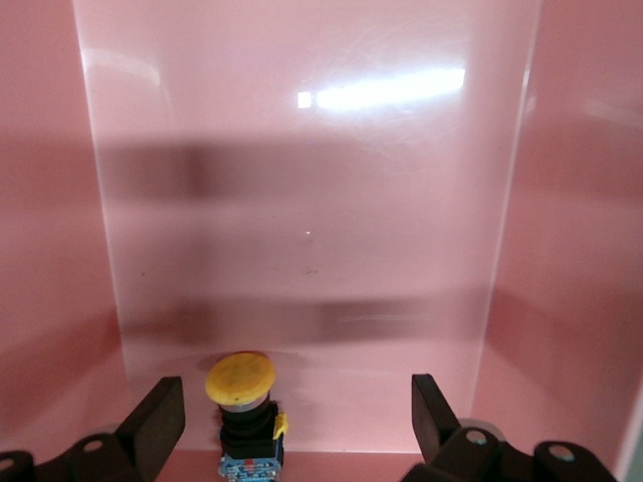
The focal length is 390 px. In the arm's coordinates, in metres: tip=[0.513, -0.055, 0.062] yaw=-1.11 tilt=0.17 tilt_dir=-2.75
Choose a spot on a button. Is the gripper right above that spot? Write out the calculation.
Button: at (244, 411)
Spot straight below the gripper: (305, 312)
Gap right in the image: about -0.033 m
Gap up in the image: about -0.043 m
Image right, in the arm's axes = (cos(yaw), sin(yaw)) = (cos(-1.11), sin(-1.11)) = (0.445, -0.896)
Image up, in the arm's axes = (-sin(yaw), cos(yaw)) = (0.896, 0.445)
Move = gap right * image right + gap up * image up = -0.033 * (0.445, -0.896) + (-0.043) * (0.896, 0.445) = (-0.053, 0.010) m
Target = tip + move = (0.513, -0.055) + (-0.053, 0.010) = (0.460, -0.045) m
Distance to move = sqrt((-0.053)^2 + 0.010^2) = 0.054 m
Lined up (within 0.02 m)? 0.054 >= 0.02, so no
